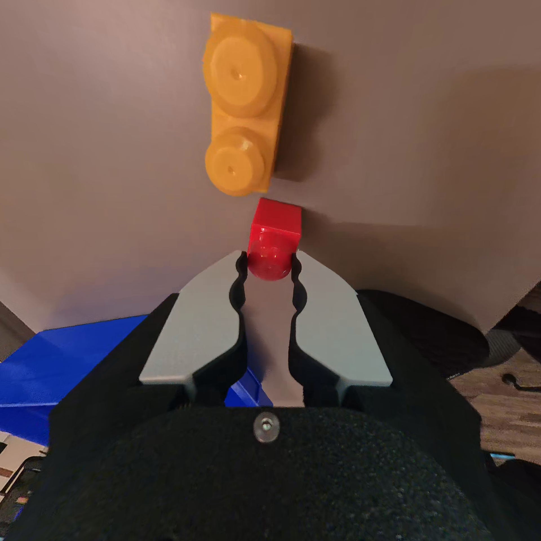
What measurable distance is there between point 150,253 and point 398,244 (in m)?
0.214

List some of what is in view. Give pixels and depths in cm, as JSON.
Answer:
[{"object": "yellow block", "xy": [244, 102], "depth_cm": 8.4}, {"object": "small red block", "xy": [275, 234], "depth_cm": 13.6}]

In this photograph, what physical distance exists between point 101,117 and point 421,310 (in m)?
0.289

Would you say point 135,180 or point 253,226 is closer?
point 253,226

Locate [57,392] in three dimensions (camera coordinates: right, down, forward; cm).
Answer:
(-18.2, 10.5, 19.4)

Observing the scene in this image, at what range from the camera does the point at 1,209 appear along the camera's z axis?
0.634 ft

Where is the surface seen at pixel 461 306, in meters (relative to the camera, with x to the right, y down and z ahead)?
(0.179, 0.034, 0.213)

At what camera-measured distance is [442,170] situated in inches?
5.63

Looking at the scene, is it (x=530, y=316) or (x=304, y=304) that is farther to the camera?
(x=530, y=316)

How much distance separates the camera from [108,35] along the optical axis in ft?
0.388

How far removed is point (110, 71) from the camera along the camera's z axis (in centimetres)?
12.7

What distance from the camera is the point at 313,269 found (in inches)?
4.29

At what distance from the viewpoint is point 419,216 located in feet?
0.535

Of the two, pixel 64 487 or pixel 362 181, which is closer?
pixel 64 487

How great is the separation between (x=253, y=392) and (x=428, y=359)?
0.200 meters

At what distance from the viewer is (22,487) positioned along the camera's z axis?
8.623 feet

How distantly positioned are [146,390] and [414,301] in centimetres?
22.9

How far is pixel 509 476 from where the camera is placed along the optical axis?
307mm
